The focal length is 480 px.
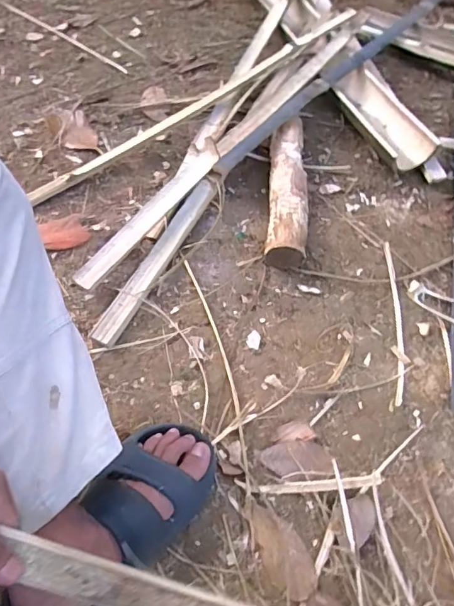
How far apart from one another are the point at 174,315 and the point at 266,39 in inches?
25.97

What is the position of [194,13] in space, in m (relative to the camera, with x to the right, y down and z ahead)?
(-0.075, -0.676, 1.124)

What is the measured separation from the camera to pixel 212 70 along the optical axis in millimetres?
1010

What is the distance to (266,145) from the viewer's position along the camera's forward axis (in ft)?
2.90

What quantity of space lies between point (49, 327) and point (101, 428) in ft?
0.36

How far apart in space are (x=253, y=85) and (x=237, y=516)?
2.394 feet

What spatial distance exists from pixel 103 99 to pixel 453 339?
2.460ft

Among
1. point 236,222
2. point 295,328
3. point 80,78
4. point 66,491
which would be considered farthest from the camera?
point 80,78

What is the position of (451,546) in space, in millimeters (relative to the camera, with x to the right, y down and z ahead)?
(258, 279, 557)

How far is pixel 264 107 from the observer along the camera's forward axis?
86.9cm

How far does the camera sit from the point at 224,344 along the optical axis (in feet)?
2.23

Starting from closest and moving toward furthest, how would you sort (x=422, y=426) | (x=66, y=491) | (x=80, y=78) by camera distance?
(x=66, y=491)
(x=422, y=426)
(x=80, y=78)

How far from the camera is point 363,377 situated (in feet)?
2.18

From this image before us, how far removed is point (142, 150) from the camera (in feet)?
2.78

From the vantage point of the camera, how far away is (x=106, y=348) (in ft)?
2.12

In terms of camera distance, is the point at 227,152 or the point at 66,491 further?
the point at 227,152

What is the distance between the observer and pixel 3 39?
1.02 m

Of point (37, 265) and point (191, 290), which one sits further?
point (191, 290)

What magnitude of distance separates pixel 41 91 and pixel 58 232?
0.37 m

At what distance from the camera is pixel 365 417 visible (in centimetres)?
63.3

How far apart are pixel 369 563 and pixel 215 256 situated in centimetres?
45.8

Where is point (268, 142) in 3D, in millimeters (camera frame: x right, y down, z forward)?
(77, -296, 888)

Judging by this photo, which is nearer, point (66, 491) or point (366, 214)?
point (66, 491)
